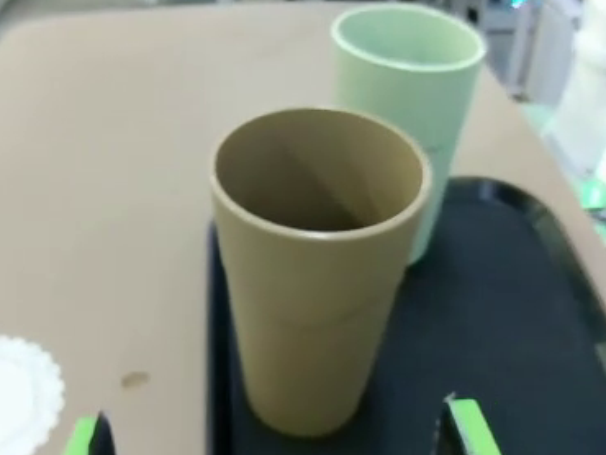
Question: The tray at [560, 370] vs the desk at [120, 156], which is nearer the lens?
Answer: The tray.

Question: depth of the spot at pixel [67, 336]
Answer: 356 mm.

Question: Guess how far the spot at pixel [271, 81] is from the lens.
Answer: 606 mm.

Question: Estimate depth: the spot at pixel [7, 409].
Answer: 310 mm.

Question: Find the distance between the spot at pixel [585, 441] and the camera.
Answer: 312 mm.

